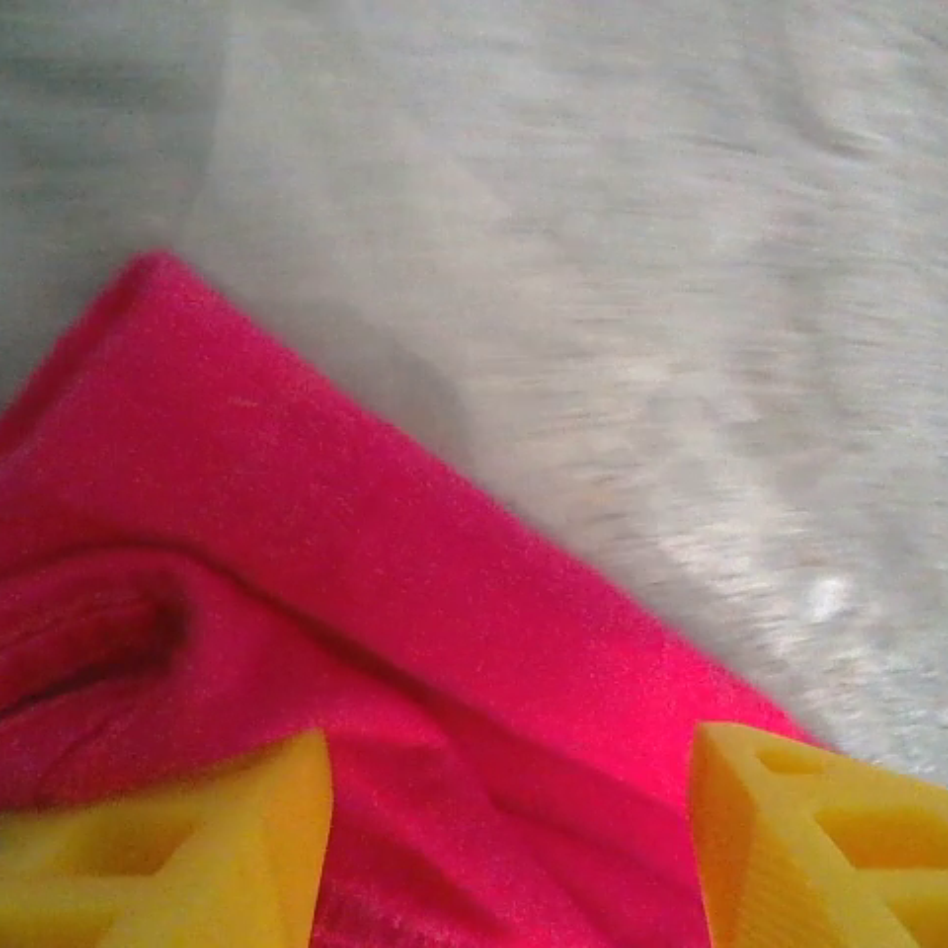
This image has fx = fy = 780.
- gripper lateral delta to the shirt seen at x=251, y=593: 3 cm left
